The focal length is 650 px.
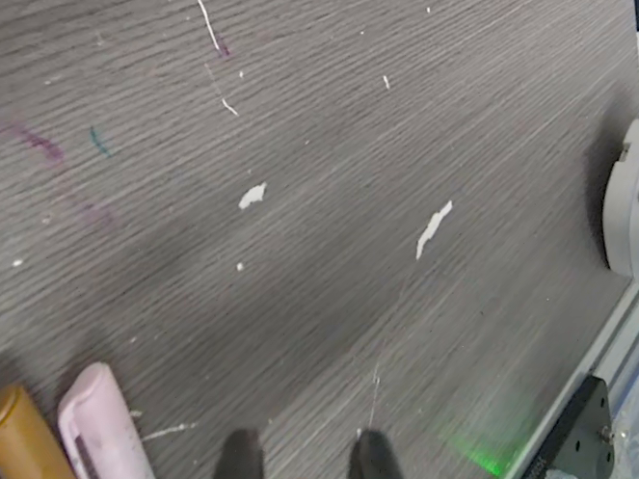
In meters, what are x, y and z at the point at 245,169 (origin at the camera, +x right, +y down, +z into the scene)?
(-0.025, -0.024, 0.220)

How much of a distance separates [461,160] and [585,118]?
0.150 metres

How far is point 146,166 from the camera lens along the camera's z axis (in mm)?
192

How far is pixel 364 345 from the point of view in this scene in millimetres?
281

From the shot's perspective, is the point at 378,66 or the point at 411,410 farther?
the point at 411,410

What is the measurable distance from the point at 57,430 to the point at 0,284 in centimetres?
4.2

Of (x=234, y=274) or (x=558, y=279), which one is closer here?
(x=234, y=274)

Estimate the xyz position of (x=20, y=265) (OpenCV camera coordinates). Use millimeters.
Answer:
(-78, 5, 170)

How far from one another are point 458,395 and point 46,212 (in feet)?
0.763

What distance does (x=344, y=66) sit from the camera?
0.247 m

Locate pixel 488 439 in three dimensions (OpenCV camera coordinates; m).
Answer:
(0.088, 0.093, 0.367)

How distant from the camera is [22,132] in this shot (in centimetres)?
16.3

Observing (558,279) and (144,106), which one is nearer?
(144,106)

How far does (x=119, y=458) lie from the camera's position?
18.7 cm

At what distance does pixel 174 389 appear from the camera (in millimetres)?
214

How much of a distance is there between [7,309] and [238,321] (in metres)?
0.079

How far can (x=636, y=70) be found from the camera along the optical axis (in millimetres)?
476

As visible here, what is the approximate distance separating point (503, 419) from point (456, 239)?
11.0 centimetres

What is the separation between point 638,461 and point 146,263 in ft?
1.460

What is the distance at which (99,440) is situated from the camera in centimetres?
18.2

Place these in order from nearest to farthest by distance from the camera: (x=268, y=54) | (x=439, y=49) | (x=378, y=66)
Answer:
(x=268, y=54)
(x=378, y=66)
(x=439, y=49)

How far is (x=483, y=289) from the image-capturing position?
13.68 inches

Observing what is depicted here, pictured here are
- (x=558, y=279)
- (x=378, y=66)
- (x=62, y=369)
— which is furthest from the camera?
(x=558, y=279)
